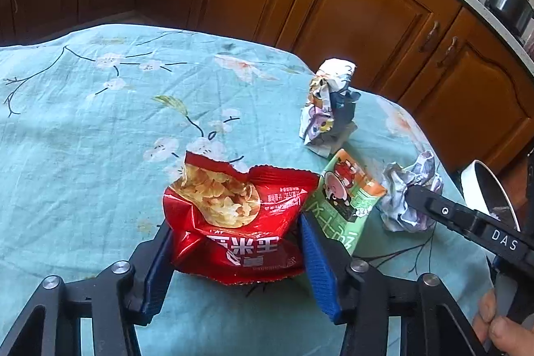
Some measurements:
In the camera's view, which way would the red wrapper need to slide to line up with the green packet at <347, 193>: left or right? right
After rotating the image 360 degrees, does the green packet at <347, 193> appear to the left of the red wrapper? no
